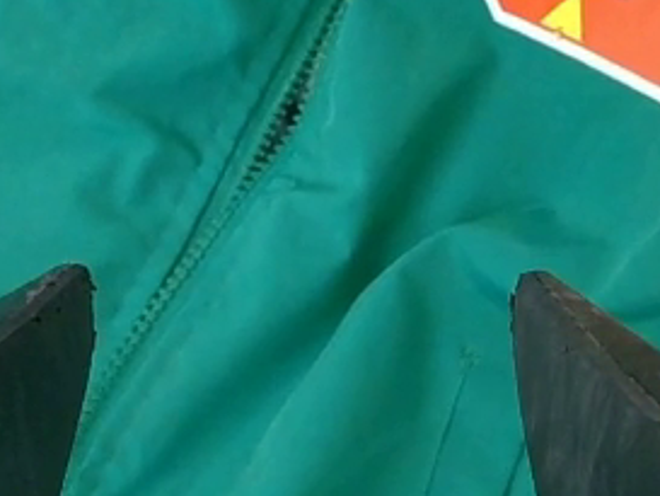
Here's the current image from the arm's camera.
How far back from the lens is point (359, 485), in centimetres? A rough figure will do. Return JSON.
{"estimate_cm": 25}
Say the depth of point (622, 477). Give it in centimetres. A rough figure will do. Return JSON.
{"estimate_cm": 9}
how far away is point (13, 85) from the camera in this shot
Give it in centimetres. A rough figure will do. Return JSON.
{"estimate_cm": 26}
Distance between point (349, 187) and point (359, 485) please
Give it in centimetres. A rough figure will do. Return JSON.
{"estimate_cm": 8}
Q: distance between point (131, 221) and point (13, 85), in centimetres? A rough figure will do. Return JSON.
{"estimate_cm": 5}
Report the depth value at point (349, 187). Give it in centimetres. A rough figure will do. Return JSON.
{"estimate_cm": 25}
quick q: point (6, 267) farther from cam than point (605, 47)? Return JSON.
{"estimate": true}
